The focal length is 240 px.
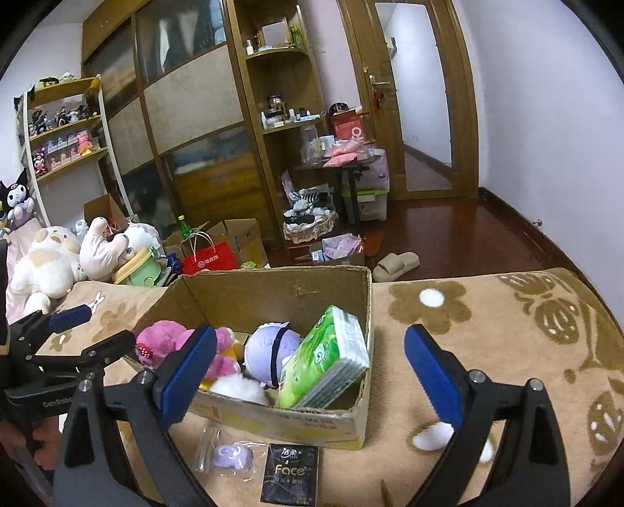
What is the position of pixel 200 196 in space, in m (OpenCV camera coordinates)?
(-0.715, -0.404, 1.412)

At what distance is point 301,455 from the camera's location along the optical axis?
0.16 m

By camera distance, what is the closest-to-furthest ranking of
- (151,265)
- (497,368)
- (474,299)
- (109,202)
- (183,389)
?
(183,389) < (497,368) < (474,299) < (151,265) < (109,202)

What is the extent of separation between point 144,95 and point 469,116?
89.58 inches

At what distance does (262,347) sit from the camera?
24.2 centimetres

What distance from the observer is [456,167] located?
5.078ft

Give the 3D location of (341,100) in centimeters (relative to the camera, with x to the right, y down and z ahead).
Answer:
(21.2, -111.1, 141.6)

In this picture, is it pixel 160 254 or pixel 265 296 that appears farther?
pixel 160 254

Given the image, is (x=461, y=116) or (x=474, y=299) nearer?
(x=474, y=299)

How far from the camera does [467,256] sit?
109.1 centimetres

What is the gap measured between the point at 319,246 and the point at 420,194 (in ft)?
3.60

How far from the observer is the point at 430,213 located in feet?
5.09

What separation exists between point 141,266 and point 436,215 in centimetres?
174.5

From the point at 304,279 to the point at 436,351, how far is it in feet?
0.58

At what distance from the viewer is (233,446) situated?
17.8cm

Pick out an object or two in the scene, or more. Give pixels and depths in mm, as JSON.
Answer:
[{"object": "white plush", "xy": [239, 389], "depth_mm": 206}, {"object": "green tissue pack", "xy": [328, 357], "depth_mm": 126}]

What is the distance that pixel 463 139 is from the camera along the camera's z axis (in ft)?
4.62

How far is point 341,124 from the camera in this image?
1392 mm
